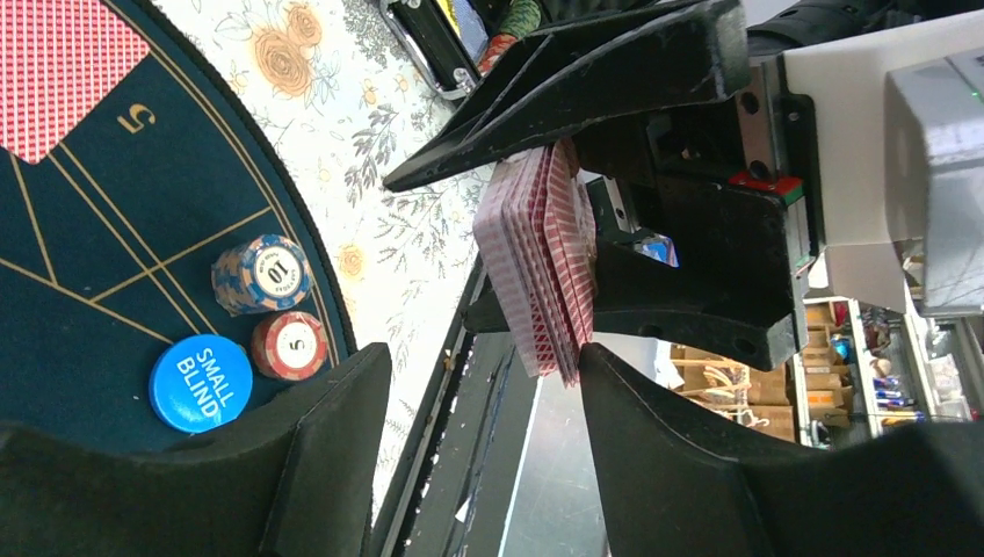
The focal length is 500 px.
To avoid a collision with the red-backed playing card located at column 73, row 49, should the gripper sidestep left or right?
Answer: Right.
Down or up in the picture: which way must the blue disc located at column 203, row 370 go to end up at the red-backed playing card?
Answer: Up.
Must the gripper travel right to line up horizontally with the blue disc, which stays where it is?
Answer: No.
